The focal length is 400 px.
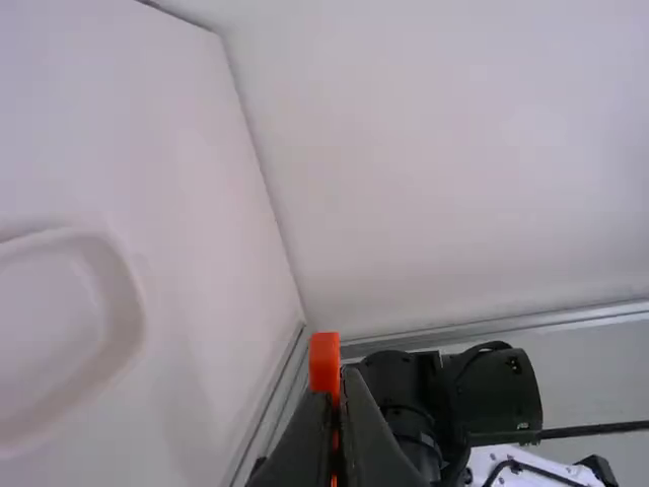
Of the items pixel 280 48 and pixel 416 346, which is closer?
pixel 280 48

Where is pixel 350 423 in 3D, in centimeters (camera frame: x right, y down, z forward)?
(0.3, 3.0, 6.7)

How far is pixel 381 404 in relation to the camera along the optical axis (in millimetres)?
263

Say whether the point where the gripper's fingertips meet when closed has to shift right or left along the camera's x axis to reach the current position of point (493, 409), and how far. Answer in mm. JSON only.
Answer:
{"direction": "right", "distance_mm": 107}

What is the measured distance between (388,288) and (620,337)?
1.732 ft

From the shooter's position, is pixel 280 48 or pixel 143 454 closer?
pixel 143 454

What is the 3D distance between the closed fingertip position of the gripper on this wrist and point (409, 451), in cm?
18.1

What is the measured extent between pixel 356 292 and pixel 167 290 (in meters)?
0.553

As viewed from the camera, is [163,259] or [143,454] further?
[163,259]

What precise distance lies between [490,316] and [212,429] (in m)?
0.689

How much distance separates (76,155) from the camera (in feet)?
1.372

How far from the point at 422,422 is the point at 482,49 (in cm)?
76.9

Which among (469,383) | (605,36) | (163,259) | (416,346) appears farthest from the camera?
(416,346)

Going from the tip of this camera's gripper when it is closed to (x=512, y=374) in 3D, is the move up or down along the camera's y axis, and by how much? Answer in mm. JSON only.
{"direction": "down", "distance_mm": 51}

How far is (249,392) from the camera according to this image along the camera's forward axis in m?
0.674

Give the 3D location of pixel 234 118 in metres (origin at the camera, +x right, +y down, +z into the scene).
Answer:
(-0.209, -0.274, 0.837)

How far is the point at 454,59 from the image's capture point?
0.799 m

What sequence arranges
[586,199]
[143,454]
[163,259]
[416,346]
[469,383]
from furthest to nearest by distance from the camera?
[416,346] > [586,199] > [163,259] > [143,454] > [469,383]

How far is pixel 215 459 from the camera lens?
54.6 cm

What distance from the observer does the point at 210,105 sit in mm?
743

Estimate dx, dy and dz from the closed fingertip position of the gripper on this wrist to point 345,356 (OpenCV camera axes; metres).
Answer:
(0.030, 0.239, 0.897)

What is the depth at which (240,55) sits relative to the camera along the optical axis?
0.866m

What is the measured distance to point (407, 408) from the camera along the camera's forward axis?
0.266 m

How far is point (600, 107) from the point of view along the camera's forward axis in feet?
2.589

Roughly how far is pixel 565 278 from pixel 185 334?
823mm

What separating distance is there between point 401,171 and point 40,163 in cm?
67.6

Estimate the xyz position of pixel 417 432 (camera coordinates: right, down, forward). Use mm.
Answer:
(54, 120, 255)
